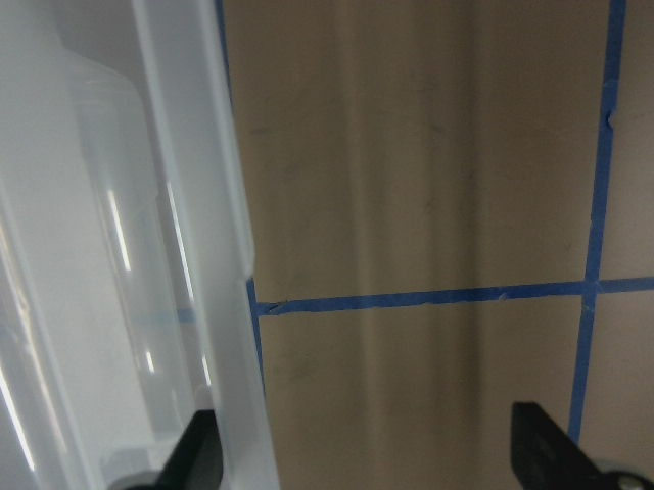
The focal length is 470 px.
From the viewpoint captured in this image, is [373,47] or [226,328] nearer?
[226,328]

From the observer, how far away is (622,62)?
29.1 centimetres

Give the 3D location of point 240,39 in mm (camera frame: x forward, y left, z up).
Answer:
(280, 55, 120)

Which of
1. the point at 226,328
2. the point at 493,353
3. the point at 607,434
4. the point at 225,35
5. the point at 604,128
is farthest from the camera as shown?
the point at 607,434

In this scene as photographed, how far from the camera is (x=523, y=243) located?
32.3 centimetres

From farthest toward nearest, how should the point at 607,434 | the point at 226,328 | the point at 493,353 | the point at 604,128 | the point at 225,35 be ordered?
the point at 607,434 → the point at 493,353 → the point at 604,128 → the point at 225,35 → the point at 226,328

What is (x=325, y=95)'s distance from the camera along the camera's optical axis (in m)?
0.291

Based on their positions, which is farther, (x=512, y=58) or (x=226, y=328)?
(x=512, y=58)

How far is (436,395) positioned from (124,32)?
321 millimetres

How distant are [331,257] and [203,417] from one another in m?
0.192

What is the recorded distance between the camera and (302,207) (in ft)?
1.018

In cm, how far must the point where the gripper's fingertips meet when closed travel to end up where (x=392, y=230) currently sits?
17.4

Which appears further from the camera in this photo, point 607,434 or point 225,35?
point 607,434

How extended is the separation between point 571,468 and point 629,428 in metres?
0.326

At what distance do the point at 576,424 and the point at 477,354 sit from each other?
0.104 m

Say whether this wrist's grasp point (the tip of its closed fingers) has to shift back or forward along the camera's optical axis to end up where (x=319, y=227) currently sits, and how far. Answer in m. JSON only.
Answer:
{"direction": "forward", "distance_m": 0.155}

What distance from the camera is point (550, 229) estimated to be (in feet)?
1.051

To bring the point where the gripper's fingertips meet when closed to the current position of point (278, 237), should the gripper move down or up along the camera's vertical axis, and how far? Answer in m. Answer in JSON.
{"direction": "up", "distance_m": 0.063}

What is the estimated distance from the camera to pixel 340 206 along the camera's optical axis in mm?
311

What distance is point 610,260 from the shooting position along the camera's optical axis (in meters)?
0.328

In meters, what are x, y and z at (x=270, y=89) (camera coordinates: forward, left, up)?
(0.289, 0.038, 0.093)

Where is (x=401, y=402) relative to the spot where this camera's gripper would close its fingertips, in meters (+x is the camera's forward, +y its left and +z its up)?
(0.195, -0.040, -0.061)

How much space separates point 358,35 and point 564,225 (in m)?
0.185

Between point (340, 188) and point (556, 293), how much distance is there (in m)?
0.171

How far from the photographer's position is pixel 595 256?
32.7 cm

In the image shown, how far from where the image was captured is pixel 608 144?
1.001ft

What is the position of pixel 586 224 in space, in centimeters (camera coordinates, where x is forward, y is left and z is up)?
(32.0, -17.2, 1.2)
